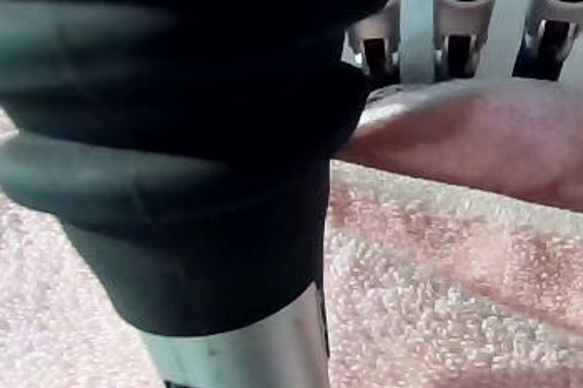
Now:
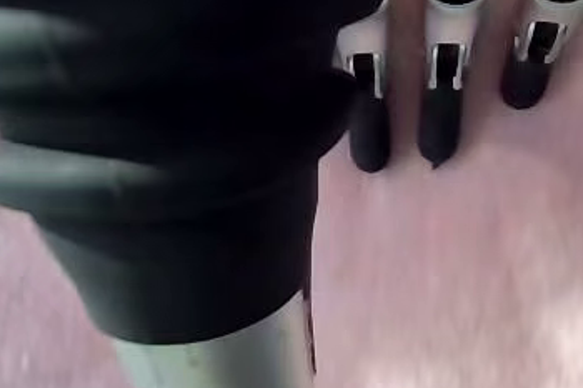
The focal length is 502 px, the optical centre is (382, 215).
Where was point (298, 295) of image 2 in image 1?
on the gripper
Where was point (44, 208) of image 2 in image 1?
on the gripper
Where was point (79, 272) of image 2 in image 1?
on the gripper
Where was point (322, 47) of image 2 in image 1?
on the gripper
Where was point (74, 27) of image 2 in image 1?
on the gripper
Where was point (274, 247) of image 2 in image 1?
on the gripper
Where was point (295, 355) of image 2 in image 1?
on the gripper
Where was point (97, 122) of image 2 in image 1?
on the gripper
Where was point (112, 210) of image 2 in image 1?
on the gripper
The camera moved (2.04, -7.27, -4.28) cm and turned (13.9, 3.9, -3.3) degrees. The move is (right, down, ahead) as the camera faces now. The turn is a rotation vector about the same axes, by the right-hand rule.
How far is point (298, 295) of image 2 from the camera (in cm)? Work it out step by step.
Match in image 1: it moves with the camera, so can't triangulate
Depth ≈ 6.9 cm
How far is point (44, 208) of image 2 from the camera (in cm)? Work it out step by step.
Match in image 1: it moves with the camera, so can't triangulate
Depth ≈ 5.7 cm
